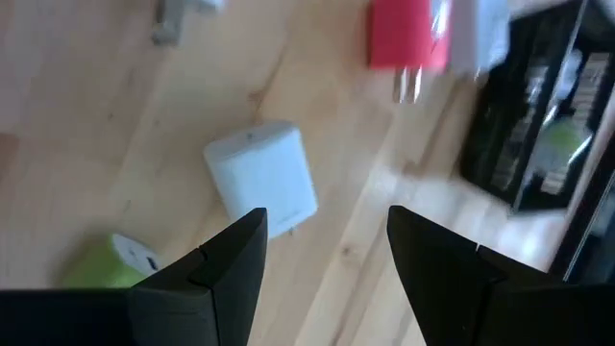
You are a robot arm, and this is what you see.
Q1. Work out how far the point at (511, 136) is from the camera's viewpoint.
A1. 0.230m

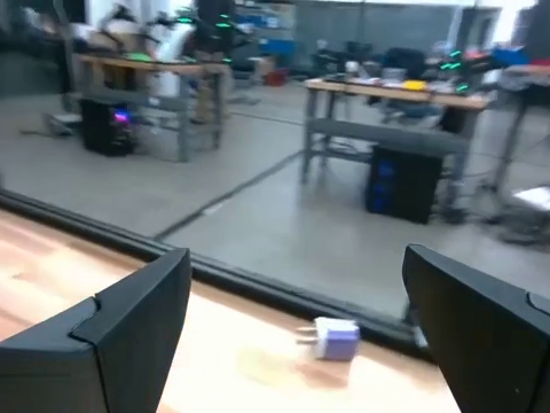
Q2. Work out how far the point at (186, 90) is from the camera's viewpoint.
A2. 3.344m

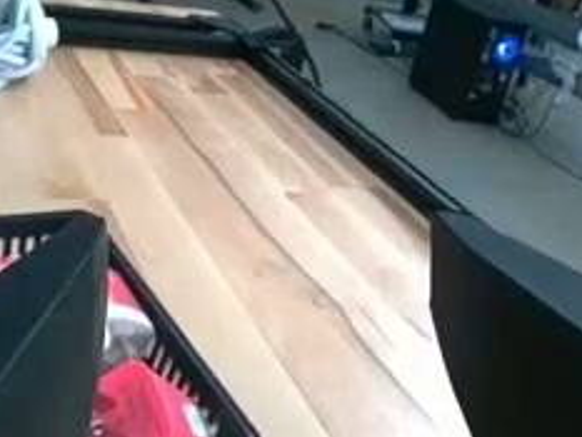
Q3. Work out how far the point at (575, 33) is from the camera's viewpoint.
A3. 3.225m

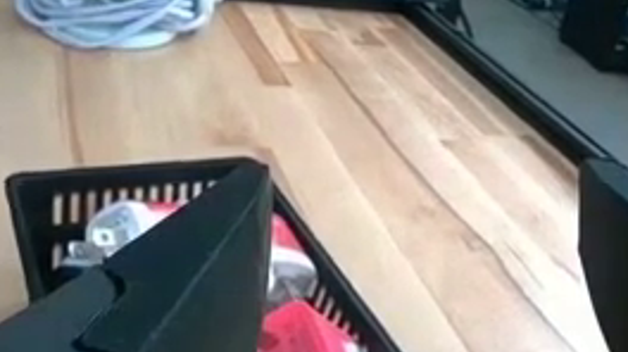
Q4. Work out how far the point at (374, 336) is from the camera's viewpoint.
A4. 0.292m

